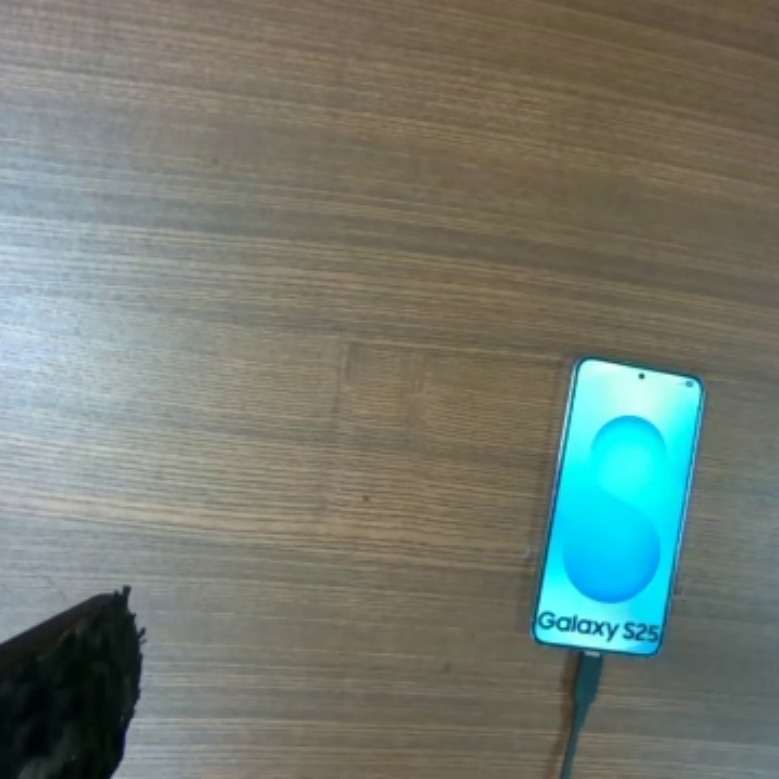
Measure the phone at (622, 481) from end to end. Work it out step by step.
Physical size ≈ 14.4 cm
Opposite edges: (593, 650), (642, 369)
Size in the image = √((642 - 593)² + (650 - 369)²) = 285 px
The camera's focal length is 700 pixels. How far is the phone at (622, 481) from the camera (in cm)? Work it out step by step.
Depth = focal length × physical size / size in the image = 700 × 14.4 / 285 = 35.4 cm
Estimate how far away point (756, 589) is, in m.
0.376
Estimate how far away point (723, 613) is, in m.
0.373
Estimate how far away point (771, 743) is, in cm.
37.7
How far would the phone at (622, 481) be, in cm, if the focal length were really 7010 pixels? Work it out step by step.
Depth = focal length × physical size / size in the image = 7010 × 14.4 / 285 = 354.2 cm
